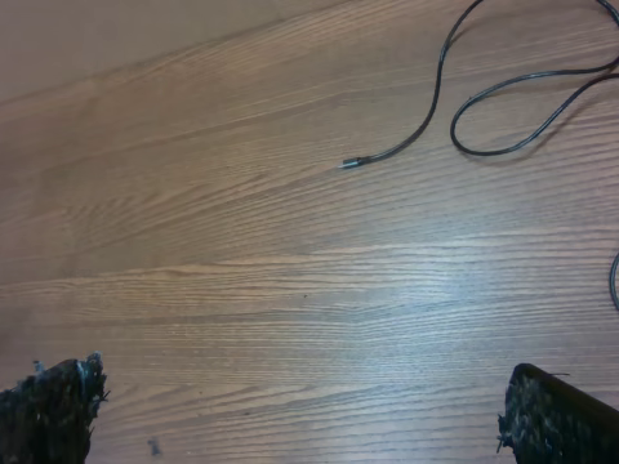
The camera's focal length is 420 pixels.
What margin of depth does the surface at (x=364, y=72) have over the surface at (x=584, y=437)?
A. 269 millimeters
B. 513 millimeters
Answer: B
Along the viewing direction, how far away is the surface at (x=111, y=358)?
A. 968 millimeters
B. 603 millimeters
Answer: B
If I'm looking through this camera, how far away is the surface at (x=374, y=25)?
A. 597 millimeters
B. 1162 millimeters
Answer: A
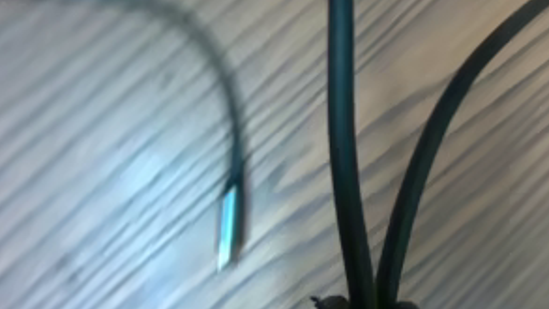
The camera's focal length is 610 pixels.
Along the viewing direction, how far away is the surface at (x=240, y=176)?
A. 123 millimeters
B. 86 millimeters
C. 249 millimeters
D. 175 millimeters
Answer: C
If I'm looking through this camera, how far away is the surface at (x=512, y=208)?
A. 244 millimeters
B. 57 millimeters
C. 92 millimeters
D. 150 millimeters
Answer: A
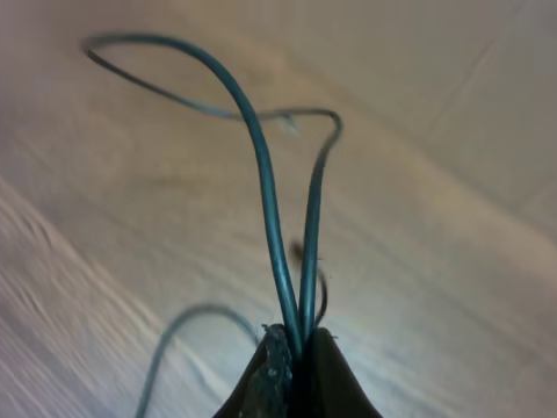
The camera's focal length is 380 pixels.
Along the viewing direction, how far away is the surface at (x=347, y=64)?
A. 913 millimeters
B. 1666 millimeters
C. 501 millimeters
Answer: C
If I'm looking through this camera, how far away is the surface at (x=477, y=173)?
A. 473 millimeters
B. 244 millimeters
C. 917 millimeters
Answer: A
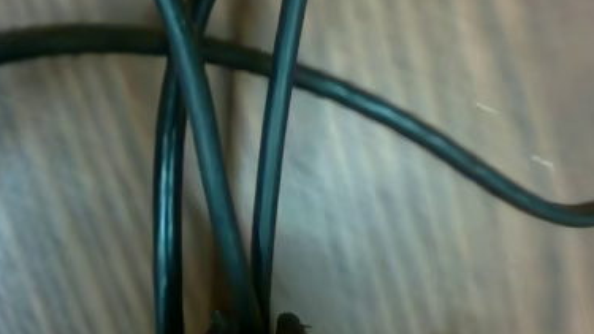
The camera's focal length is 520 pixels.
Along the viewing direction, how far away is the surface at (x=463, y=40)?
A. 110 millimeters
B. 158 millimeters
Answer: A
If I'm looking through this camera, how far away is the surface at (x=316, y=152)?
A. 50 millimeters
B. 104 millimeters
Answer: B
